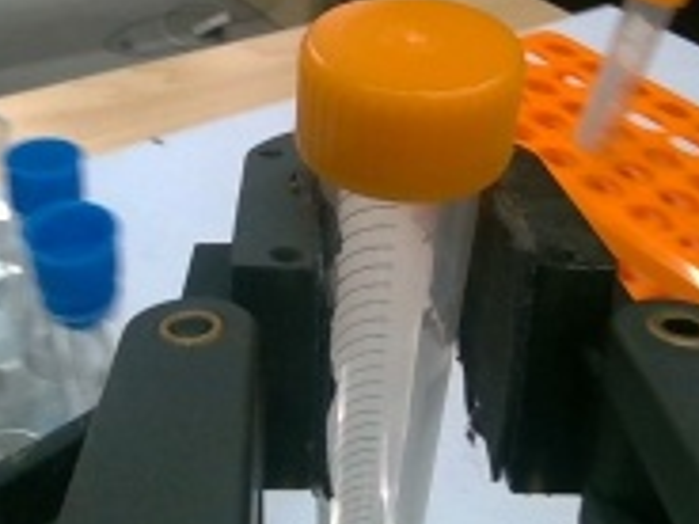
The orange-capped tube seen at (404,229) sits 8.3 cm from the camera.
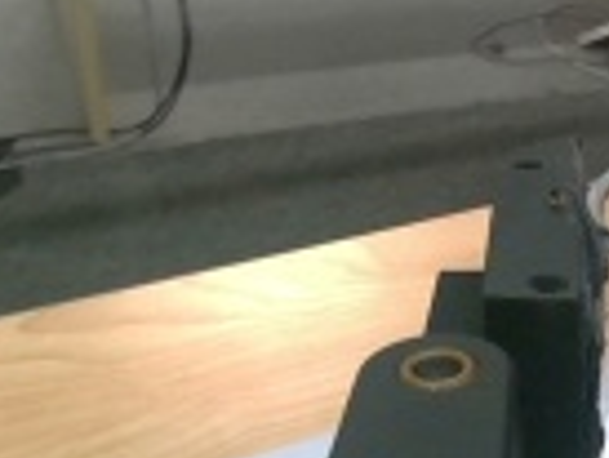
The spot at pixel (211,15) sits 194.5 cm from the camera.
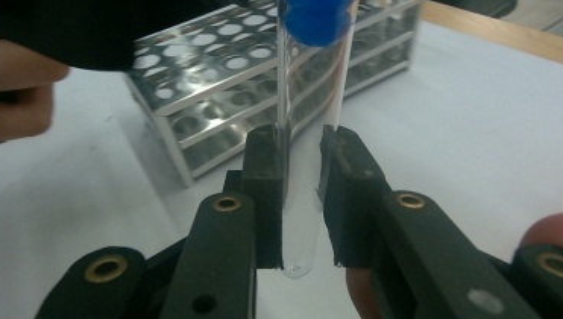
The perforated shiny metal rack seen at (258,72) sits 22.5 cm from the camera.
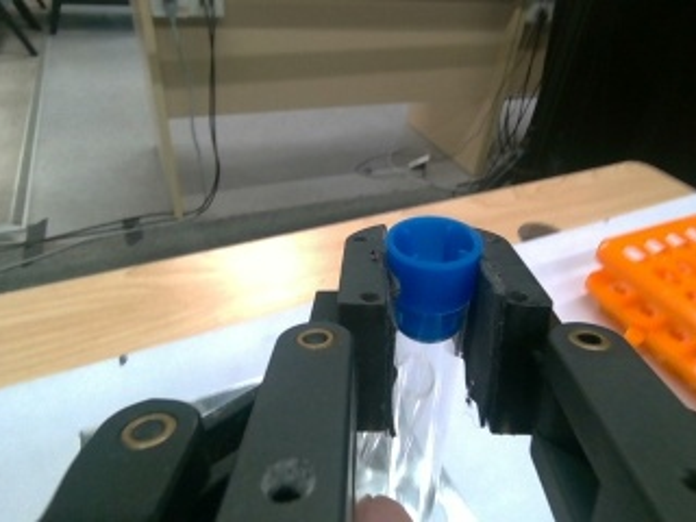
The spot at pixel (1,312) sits 31.0 cm from the camera.
